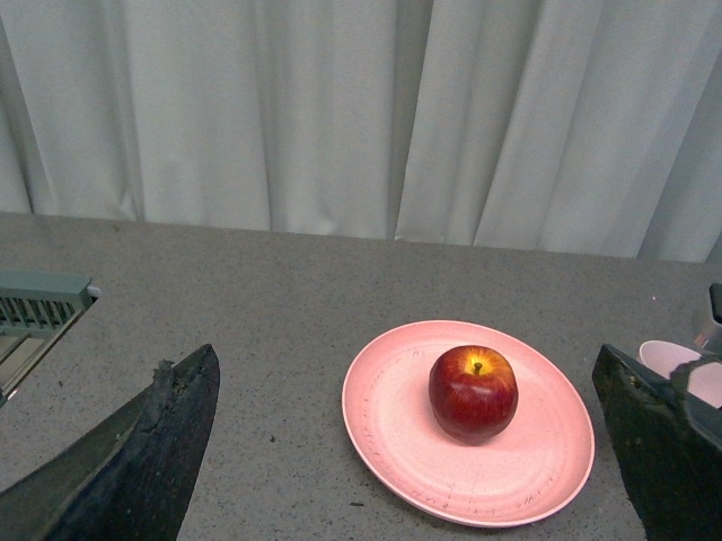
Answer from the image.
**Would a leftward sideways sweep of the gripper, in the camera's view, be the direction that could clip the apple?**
No

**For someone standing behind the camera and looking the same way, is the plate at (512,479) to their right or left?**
Right

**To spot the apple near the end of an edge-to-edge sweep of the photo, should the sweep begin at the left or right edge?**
Left

